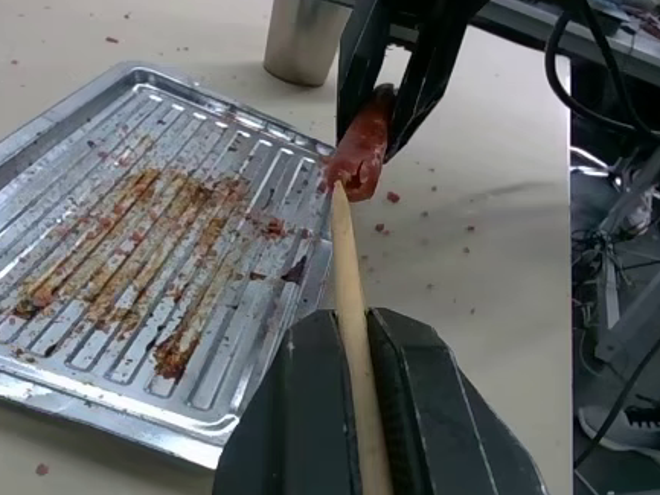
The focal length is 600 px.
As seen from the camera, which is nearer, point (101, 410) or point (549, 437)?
point (101, 410)

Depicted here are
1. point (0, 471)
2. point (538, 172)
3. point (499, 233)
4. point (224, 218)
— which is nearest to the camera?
point (0, 471)

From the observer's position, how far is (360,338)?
0.301 ft

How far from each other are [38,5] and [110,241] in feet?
0.909

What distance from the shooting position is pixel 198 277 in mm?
224

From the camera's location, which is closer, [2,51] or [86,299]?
[86,299]

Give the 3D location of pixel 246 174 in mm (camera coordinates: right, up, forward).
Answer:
(-43, 36, 299)

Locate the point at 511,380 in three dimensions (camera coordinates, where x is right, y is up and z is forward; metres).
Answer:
(0.071, -0.053, 0.237)

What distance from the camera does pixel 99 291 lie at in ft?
0.668

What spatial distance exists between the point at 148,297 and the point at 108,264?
22 millimetres

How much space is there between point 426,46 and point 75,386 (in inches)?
6.99

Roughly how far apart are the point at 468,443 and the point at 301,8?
1.292 ft

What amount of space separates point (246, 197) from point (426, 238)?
92 mm

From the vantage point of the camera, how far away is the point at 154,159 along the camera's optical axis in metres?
0.284

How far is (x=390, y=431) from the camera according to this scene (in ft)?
0.233

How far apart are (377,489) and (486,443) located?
0.044ft

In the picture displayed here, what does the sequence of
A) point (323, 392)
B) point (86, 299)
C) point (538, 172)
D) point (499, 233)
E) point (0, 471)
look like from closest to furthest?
point (323, 392)
point (0, 471)
point (86, 299)
point (499, 233)
point (538, 172)

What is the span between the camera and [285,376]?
7.4 cm

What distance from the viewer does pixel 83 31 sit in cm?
40.2

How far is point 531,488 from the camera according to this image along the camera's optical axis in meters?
0.063

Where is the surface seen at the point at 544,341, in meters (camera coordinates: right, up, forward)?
(0.093, -0.042, 0.264)

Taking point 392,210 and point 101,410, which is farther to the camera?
point 392,210

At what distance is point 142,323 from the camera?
19.7 cm
